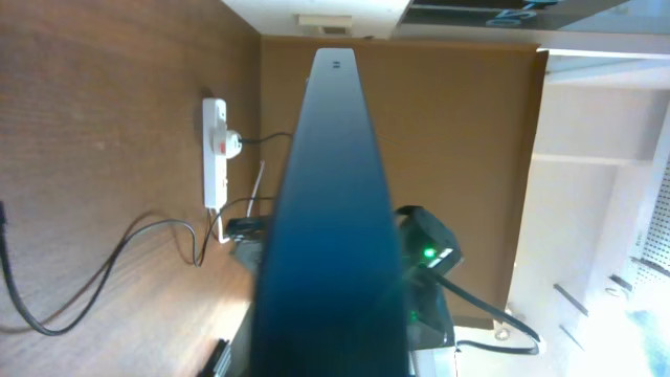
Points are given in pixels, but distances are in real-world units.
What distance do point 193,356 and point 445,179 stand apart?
0.777 meters

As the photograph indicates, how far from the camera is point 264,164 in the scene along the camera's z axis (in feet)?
3.451

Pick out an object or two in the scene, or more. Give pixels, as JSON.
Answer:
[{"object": "phone", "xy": [330, 209]}]

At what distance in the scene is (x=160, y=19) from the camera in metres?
0.463

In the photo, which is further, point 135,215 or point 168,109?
point 168,109

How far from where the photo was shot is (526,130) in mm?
954

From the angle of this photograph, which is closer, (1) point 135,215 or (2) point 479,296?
(1) point 135,215

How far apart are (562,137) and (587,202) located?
688mm

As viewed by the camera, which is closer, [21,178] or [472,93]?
[21,178]

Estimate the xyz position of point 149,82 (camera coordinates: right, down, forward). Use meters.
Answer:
(-0.247, -0.142, 0.447)

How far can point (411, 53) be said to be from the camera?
95.3 cm

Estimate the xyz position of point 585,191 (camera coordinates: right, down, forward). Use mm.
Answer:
(1830, 15, 2467)

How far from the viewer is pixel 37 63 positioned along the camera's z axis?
11.31 inches

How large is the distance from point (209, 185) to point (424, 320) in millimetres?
457

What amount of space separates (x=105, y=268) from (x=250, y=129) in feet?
1.926

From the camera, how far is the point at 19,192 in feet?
0.913

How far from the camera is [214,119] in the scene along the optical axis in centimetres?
61.9

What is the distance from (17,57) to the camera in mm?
271
